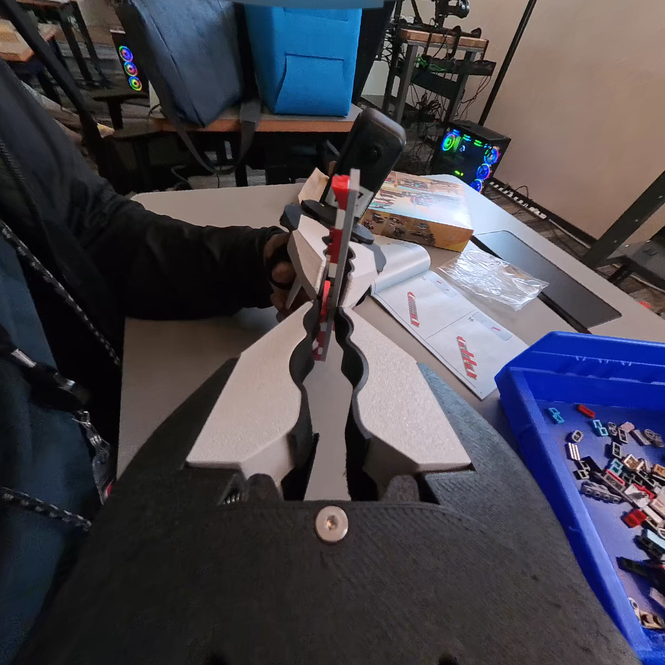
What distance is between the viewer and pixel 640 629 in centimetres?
16.7

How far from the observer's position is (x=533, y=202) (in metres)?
2.430

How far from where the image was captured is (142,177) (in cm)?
117.1

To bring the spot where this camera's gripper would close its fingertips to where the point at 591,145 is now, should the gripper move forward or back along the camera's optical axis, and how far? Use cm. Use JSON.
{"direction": "forward", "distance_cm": 185.5}

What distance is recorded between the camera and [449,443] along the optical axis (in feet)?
0.228

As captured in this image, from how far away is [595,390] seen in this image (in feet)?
0.996

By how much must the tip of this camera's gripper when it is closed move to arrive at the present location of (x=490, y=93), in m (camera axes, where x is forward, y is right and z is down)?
(2.272, 1.372, -2.061)

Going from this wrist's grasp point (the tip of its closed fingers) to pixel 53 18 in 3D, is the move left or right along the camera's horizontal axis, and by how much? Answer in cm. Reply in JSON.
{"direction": "left", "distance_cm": 238.0}

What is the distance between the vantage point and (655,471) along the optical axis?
0.902 ft

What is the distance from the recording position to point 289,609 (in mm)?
41

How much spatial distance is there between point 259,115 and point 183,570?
44.55 inches

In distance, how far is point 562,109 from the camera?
6.892 ft

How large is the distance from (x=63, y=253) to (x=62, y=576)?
0.237 metres

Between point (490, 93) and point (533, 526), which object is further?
point (490, 93)

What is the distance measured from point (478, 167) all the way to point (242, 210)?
2390mm

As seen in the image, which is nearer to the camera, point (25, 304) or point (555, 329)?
point (25, 304)

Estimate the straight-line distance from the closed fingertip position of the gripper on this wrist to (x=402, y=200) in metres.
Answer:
0.443

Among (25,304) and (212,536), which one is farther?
(25,304)

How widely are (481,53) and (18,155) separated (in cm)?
319.6

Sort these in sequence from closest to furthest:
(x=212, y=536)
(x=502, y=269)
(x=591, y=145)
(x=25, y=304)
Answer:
(x=212, y=536) < (x=25, y=304) < (x=502, y=269) < (x=591, y=145)

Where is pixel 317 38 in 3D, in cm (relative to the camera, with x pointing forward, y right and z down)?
(81.7, -4.3, -86.1)

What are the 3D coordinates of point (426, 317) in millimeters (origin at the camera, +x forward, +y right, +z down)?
(391, 132, -22)

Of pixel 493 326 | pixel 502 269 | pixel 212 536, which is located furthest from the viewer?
pixel 502 269

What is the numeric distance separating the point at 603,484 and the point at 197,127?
114.9 cm

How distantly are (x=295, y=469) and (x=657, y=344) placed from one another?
347 millimetres

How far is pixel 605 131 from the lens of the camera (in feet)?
6.310

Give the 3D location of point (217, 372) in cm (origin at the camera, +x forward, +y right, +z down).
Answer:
(8.9, -3.7, 1.3)
